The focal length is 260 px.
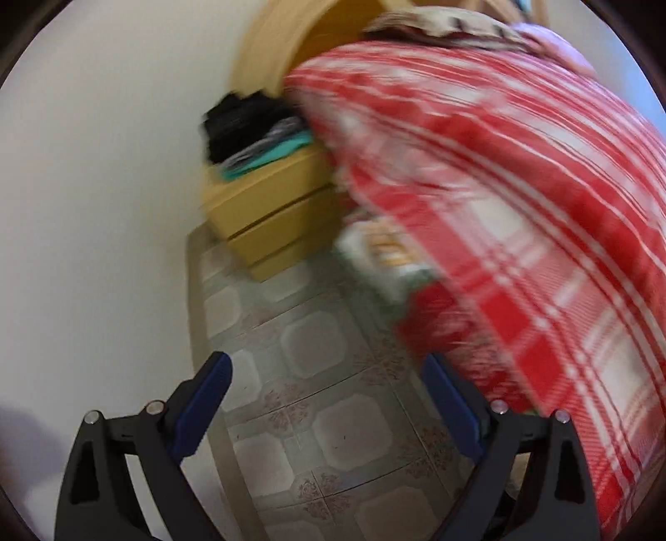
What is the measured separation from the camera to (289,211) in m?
0.686

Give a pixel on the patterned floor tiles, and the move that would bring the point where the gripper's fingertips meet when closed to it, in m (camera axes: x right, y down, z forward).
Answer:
[316, 346], offset (-0.026, 0.146, 0.595)

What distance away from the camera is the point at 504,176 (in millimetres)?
139

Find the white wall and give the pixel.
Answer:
[104, 167]

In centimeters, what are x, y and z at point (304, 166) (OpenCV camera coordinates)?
(-5.5, -29.5, 59.1)

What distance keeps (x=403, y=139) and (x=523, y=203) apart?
15.6cm

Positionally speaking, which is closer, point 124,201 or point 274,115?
point 274,115

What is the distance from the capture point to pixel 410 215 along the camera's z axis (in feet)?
0.557

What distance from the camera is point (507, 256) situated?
0.391ft

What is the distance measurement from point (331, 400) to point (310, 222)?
1.685 ft

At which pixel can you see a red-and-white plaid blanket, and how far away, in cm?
(500, 208), 13.9 cm

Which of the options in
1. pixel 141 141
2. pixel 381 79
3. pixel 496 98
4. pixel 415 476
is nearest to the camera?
pixel 496 98

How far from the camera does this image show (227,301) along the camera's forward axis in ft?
2.974

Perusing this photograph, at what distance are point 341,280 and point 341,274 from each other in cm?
2.2

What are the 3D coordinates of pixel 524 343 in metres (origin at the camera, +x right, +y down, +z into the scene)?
(0.096, 0.029, 0.094)

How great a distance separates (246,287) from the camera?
0.916 meters

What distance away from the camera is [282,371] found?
2.337 ft

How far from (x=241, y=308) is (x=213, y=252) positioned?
38.3 cm

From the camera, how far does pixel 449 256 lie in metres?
0.136

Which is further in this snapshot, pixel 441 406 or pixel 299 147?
pixel 299 147
